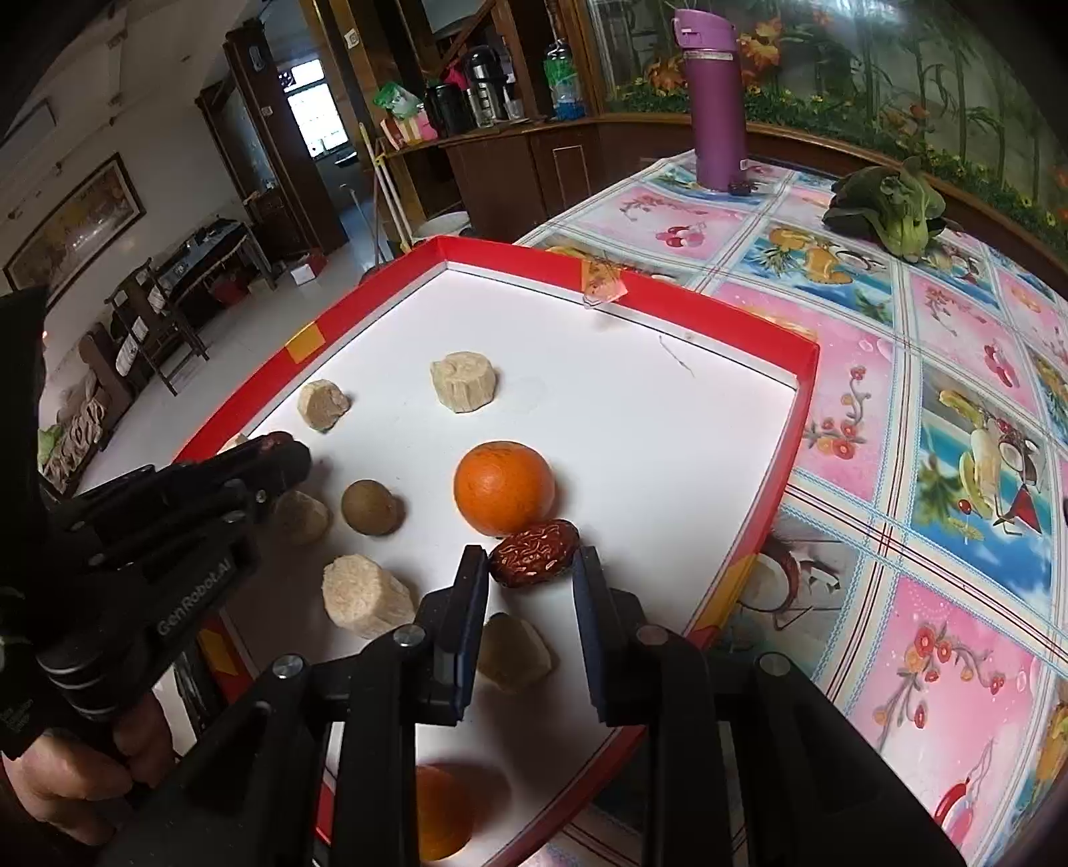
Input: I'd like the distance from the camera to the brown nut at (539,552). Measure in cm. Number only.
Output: 11.7
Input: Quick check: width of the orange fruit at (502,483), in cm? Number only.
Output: 3.2
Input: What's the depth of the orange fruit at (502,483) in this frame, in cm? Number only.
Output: 12.3
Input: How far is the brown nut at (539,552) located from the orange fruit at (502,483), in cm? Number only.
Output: 2.4
